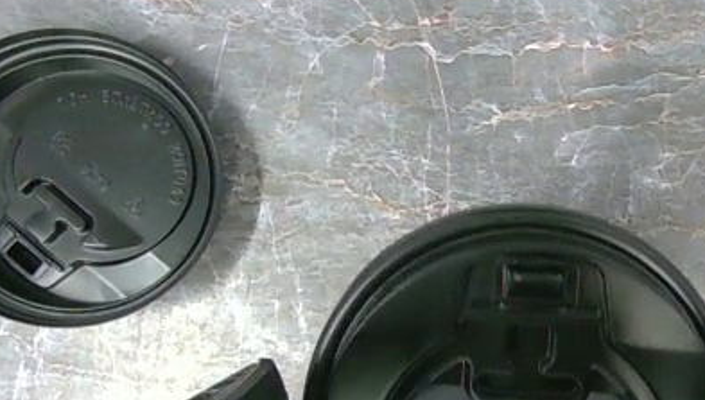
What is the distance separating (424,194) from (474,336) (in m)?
0.130

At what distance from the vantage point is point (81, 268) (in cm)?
27.7

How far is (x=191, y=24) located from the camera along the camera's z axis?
28.0cm

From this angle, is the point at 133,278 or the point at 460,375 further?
the point at 133,278

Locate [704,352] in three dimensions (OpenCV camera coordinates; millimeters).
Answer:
(65, 28, 132)

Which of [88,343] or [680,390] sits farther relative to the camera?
[88,343]

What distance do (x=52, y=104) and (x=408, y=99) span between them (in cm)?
11.4

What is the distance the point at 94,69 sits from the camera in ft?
0.909

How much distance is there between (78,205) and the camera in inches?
10.77

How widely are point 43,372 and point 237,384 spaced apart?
0.174m

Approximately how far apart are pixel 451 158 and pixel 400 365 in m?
0.134

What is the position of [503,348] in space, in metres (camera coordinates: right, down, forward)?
(0.027, 0.027, 0.137)

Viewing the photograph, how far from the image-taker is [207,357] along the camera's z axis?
0.274 metres

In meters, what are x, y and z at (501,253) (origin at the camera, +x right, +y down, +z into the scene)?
(0.027, 0.010, 0.139)

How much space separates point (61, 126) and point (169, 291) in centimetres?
6.3

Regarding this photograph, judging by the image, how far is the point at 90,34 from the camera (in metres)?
0.269

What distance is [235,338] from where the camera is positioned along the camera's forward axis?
27.3cm

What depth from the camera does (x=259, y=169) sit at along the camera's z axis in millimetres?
274

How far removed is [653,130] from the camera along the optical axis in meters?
0.255

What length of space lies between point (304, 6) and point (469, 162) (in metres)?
0.075

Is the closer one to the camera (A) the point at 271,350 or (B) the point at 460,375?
(B) the point at 460,375
